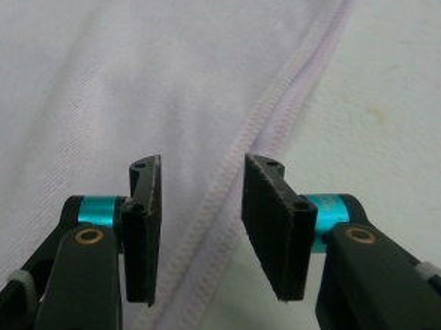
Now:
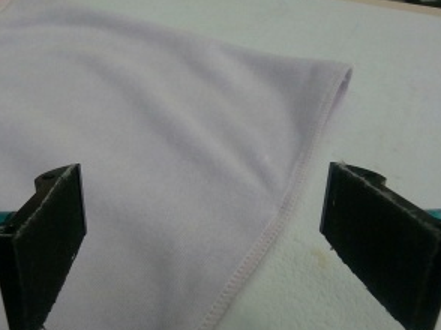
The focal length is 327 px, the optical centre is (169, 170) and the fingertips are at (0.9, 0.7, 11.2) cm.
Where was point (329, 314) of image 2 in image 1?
[397, 166]
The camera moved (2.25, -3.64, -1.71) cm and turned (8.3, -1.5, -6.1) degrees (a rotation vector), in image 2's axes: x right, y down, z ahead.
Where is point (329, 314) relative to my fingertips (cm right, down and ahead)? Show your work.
Same point in image 1: (397, 166)
Lens distortion: small
Corrected for the turn = (397, 166) rotated by (-8.3, 1.5, 6.1) degrees = (410, 240)
Parallax in x = 410 - 329 = 81 px
Pixels from centre = 410 - 169 = 241 px
Depth = (focal length * move right - pixels from centre * move ahead) / parallax = (327 * 2.25 - 241 * (-1.71)) / 81 = (735.75 - (-412.11)) / 81 = 1147.86 / 81 = 14.2 cm
Right of the camera = (x - centre x) * depth / focal length = (329 - 169) * 14.2 / 327 = 6.9 cm
Down from the camera = (y - centre y) * depth / focal length = (314 - 170) * 14.2 / 327 = 6.3 cm
From the fingertips = (right, down, depth) - fingertips = (6.9, 6.3, 14.2) - (0.9, 0.7, 11.2) = (6.0, 5.6, 3.0) cm
Between the fingers? no
